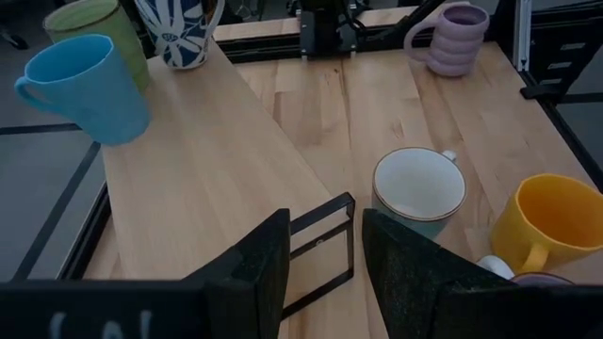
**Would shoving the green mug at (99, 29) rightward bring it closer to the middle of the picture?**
yes

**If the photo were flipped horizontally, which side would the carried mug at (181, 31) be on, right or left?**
right

